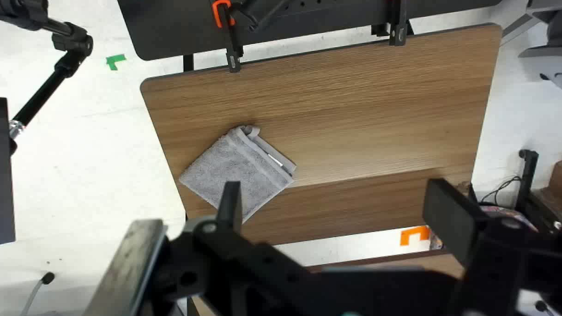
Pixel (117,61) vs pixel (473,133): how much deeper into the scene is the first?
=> 59cm.
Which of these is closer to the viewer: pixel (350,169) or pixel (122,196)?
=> Pixel (350,169).
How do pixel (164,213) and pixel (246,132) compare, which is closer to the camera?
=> Pixel (246,132).
